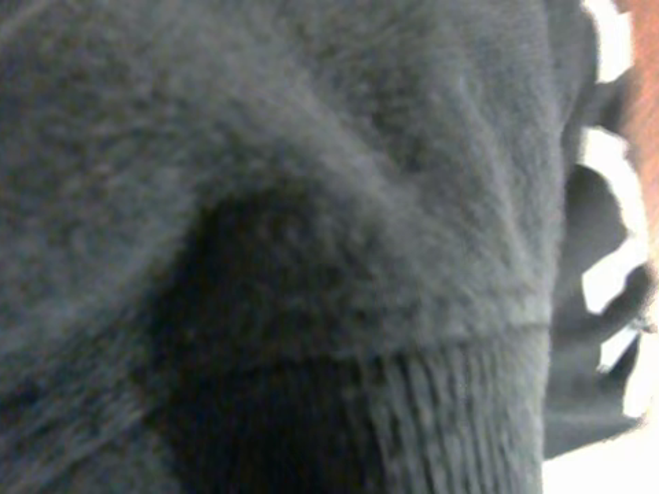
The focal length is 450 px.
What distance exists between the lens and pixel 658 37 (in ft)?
0.745

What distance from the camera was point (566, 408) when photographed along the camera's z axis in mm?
210

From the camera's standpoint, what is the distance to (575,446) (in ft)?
0.699

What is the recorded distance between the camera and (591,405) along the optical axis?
21.7cm

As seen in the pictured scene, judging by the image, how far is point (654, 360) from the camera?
0.236m

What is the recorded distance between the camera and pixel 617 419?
0.737 ft

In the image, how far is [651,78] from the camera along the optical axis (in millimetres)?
226

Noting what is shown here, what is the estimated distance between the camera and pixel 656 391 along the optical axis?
0.238 m
